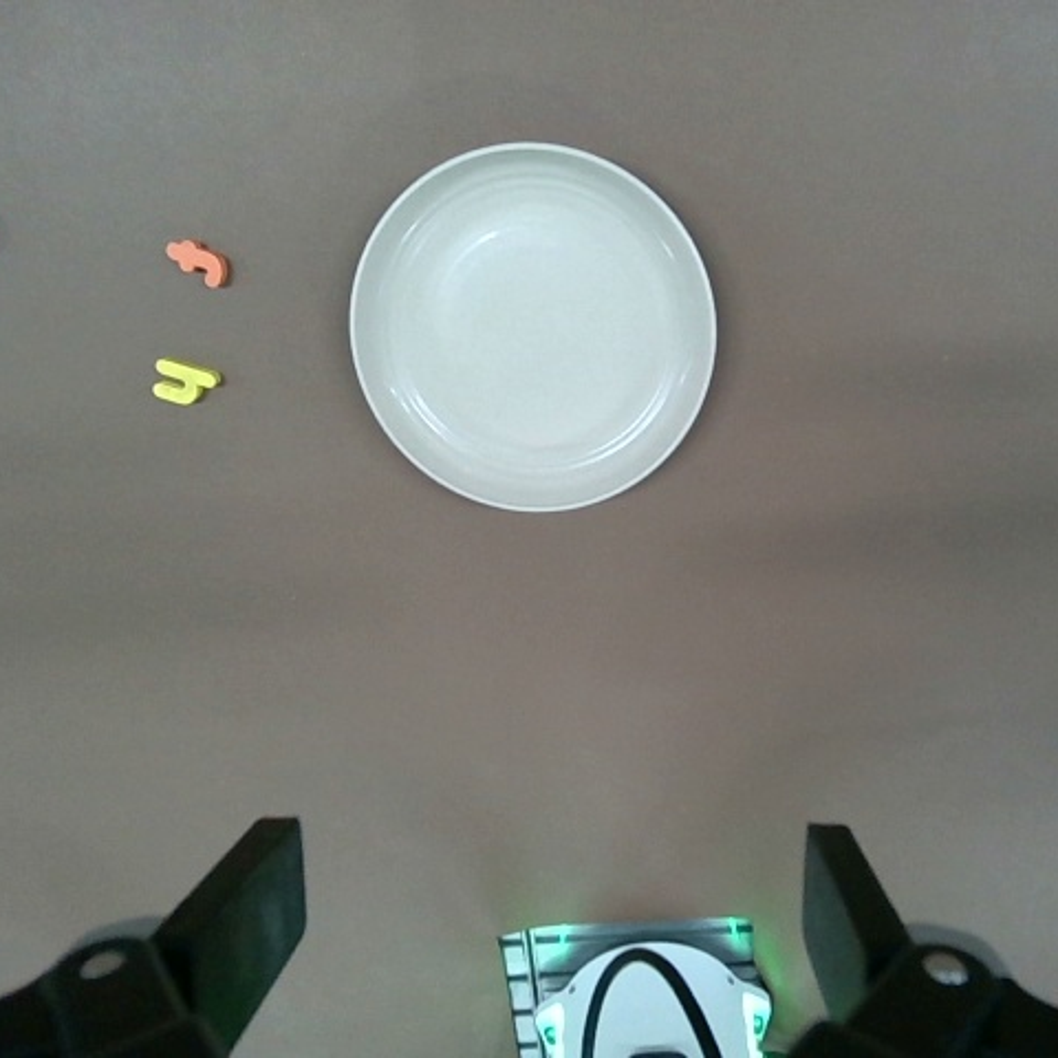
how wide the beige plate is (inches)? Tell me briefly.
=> Side to side, the width of the beige plate is about 7.9 inches.
